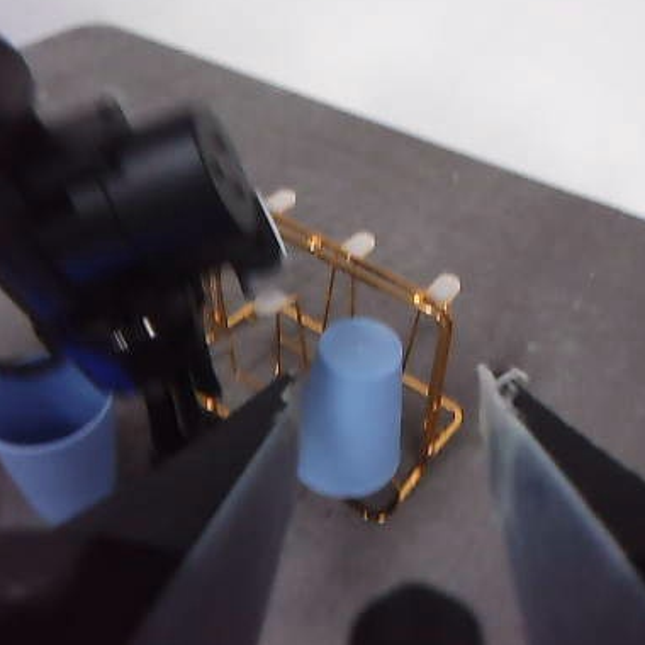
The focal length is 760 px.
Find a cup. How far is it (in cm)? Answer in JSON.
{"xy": [352, 398], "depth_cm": 48.7}
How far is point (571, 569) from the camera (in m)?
0.091
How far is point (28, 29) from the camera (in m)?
1.197
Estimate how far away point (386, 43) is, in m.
0.924
